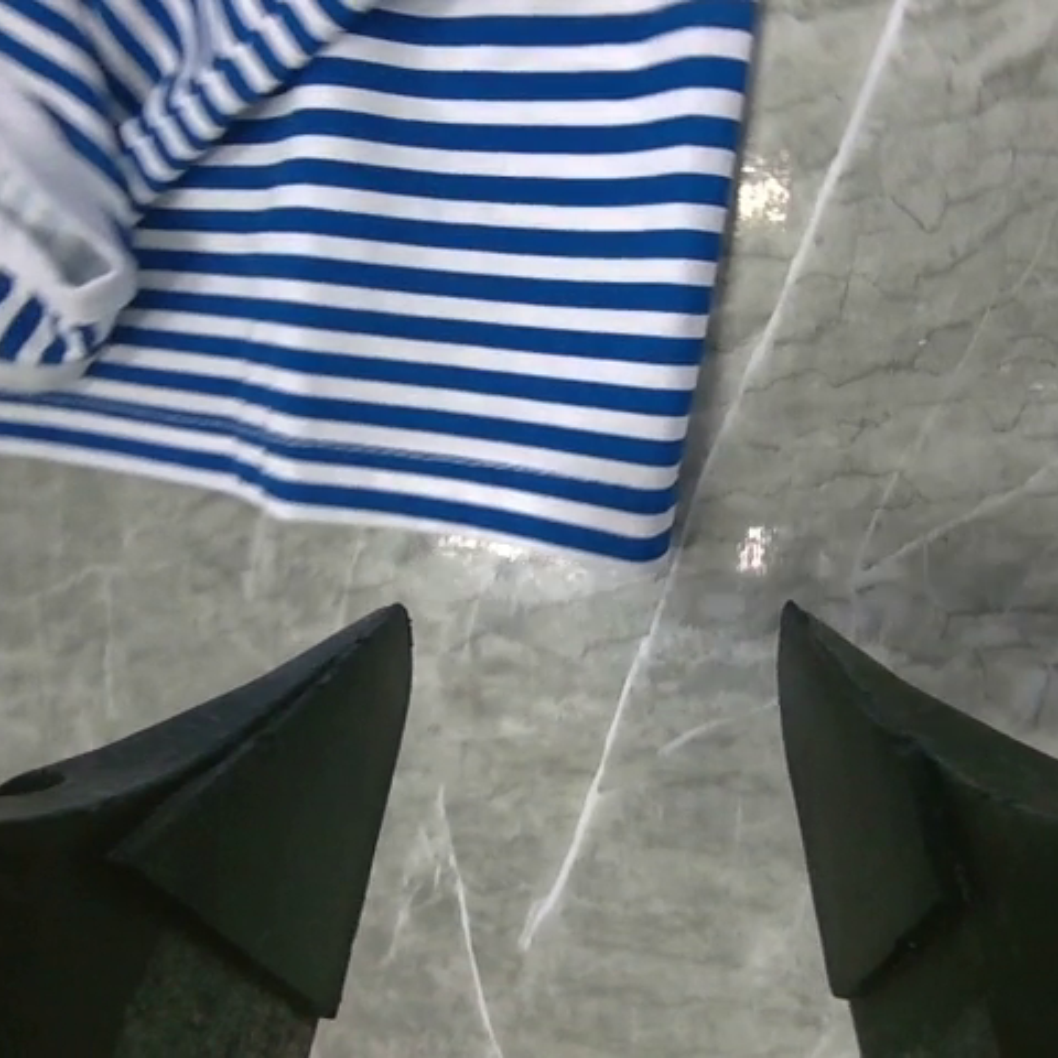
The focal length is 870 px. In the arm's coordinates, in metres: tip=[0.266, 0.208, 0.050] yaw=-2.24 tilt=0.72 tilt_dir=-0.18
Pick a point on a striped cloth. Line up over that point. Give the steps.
Striped cloth: at (415, 230)
Spot straight below the gripper: (670, 569)
Gap right in the picture ≈ -0.054 m
Gap up in the picture ≈ 0.070 m
Picture right, in the arm's axes = (cos(yaw), sin(yaw)) = (cos(-2.24), sin(-2.24)) = (-0.620, -0.784)
Picture up, in the arm's axes = (-sin(yaw), cos(yaw)) = (0.784, -0.620)
Move = gap right · picture right + gap up · picture up = -0.054 · (-0.620, -0.784) + 0.070 · (0.784, -0.620) = (0.088, -0.001) m
Goal = tip + move = (0.266, 0.208) + (0.088, -0.001) = (0.354, 0.207) m
Length of the move = √(0.088² + (-0.001)²) = 0.088 m
Lined up to begin with (within 0.02 m)? 0.088 ≥ 0.02, so no
